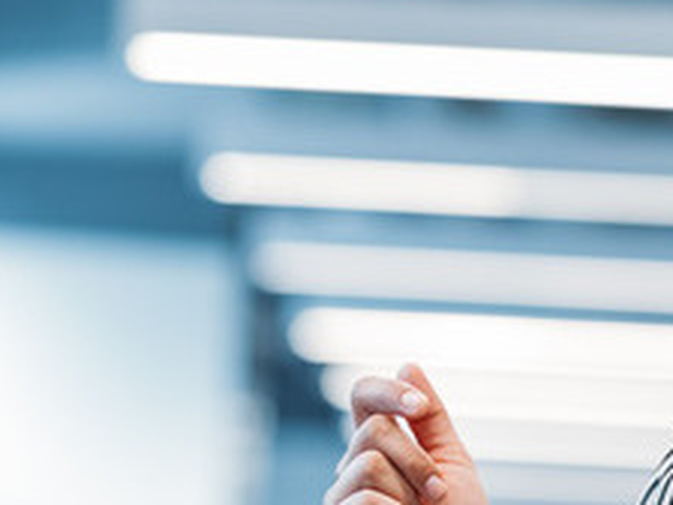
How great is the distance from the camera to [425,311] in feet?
32.5

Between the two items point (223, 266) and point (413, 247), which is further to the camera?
point (223, 266)

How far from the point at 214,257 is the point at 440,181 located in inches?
233

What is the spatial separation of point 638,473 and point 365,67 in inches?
347

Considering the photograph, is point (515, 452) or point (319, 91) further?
point (515, 452)

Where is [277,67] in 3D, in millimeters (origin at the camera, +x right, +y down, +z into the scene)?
(-126, -400, 6157)

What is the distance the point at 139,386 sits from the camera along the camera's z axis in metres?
12.9

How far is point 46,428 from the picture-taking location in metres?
12.8

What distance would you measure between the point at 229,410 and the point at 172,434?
2.29 feet

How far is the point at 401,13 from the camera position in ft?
19.2

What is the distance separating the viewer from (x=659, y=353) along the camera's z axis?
34.6 feet

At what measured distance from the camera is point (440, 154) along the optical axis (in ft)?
23.5

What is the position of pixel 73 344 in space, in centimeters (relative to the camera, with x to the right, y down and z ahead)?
(-120, 42, 1300)

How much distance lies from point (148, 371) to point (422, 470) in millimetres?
11084

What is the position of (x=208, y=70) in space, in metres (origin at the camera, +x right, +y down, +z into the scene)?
(-0.28, -0.40, 6.22)

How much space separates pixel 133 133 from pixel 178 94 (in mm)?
995

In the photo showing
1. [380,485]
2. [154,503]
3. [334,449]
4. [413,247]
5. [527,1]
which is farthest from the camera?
[334,449]

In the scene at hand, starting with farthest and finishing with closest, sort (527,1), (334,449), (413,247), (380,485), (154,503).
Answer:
(334,449)
(154,503)
(413,247)
(527,1)
(380,485)

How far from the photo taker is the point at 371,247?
29.1 ft

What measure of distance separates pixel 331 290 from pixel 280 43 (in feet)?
12.8

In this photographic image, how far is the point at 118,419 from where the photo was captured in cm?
1284

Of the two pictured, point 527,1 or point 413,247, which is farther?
point 413,247

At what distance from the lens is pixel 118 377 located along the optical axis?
12925mm
